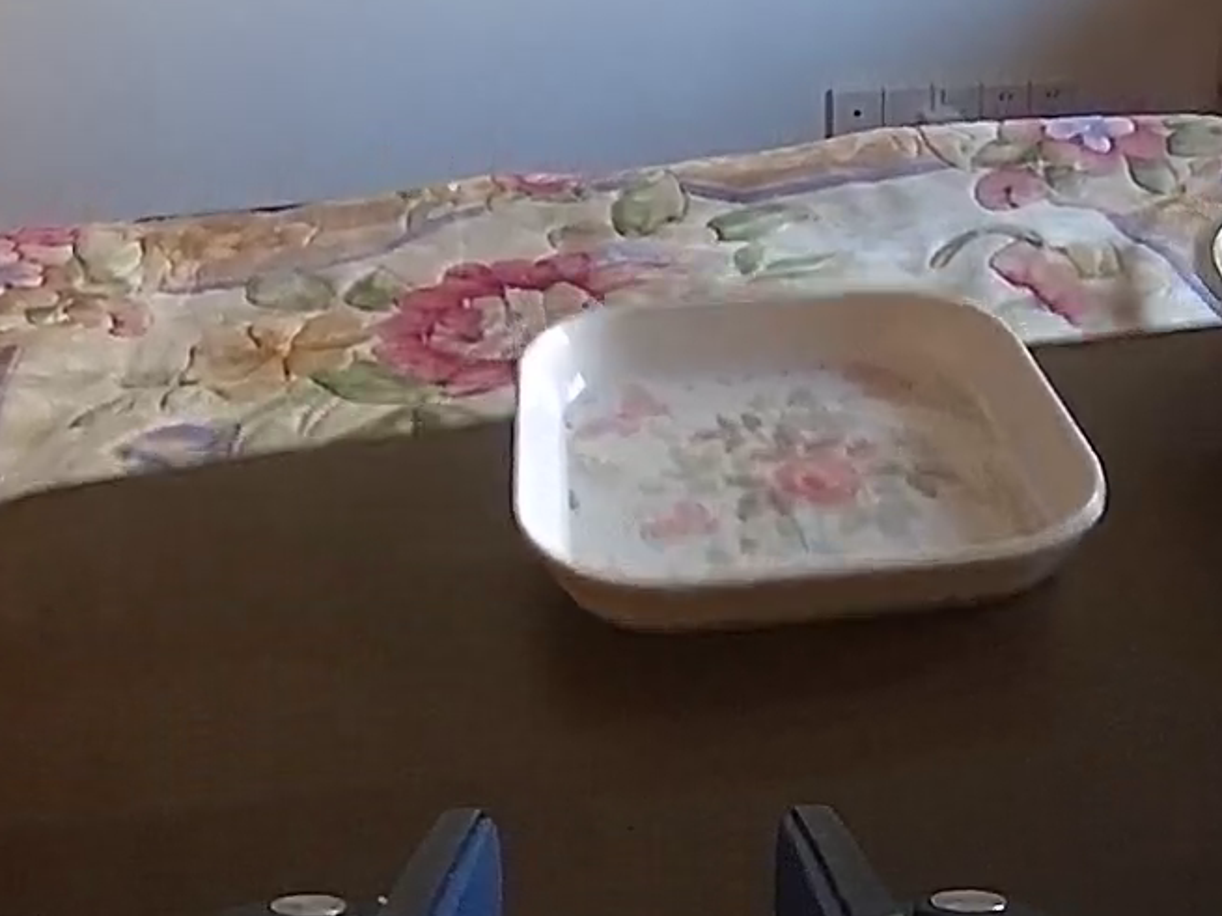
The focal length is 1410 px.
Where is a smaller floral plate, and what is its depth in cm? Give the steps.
Pixel: (846, 452)
Endpoints: (514, 470), (1088, 446)
Size in pixels = √((1088 - 514)² + (470 - 446)²) = 575 px
Actual size ≈ 14.0 cm
Depth = focal length · actual size / size in pixels = 1410 · 14.0 / 575 = 34.3 cm
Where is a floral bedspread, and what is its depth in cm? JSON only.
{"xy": [28, 360], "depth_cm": 98.7}
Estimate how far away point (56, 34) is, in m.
1.706
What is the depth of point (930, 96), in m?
1.984
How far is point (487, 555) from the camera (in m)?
0.342
